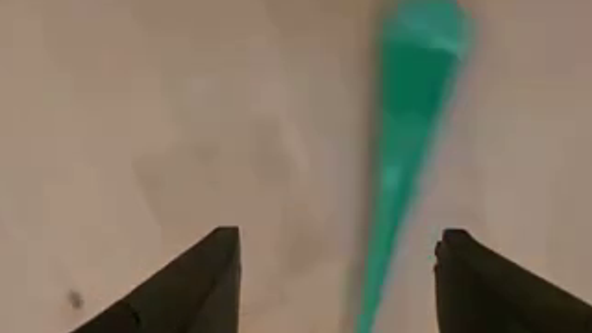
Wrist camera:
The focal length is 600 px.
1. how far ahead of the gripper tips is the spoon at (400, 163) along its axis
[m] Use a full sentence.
In the gripper's forward direction, the gap from the tips to the spoon at (400, 163) measures 0.056m.
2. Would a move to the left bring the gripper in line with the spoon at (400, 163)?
no
